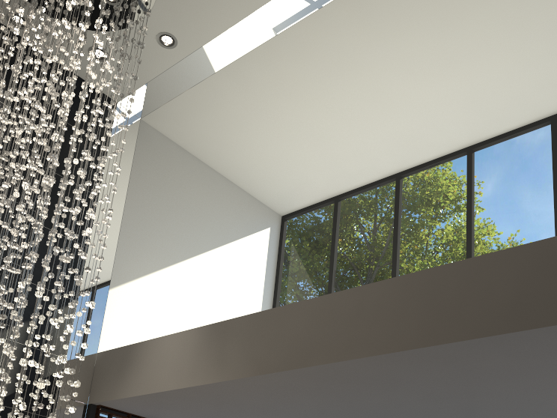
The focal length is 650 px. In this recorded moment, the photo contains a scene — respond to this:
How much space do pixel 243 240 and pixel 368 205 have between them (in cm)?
155

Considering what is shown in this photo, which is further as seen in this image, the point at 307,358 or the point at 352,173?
the point at 352,173

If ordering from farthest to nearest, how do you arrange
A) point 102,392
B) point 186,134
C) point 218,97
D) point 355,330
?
point 186,134 > point 218,97 > point 102,392 > point 355,330

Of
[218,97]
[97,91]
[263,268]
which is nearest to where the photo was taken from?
[97,91]

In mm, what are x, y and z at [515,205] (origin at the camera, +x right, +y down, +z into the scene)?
(2306, -27, 6452)

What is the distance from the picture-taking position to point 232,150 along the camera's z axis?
763 centimetres

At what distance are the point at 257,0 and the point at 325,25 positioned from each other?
61 centimetres

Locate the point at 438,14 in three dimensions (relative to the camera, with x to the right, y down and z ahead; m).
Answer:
(1.31, -1.54, 5.81)

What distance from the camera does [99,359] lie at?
5886mm

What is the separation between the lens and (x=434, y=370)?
3969 millimetres

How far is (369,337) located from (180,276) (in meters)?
3.52

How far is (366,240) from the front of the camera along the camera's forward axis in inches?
298

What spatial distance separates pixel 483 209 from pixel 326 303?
301cm

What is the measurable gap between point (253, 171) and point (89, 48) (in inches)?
88.8

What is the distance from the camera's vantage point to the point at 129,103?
23.4 ft

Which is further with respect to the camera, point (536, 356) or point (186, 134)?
point (186, 134)

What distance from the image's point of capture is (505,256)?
11.7 ft

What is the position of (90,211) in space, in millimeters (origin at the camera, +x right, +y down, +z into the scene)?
(-1251, 25, 4432)

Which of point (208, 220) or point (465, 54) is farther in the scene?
point (208, 220)

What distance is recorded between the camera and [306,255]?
8.11 m

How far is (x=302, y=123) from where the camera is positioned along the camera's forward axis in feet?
23.4

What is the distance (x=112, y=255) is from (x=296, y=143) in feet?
7.73

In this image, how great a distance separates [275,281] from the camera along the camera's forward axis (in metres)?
8.24
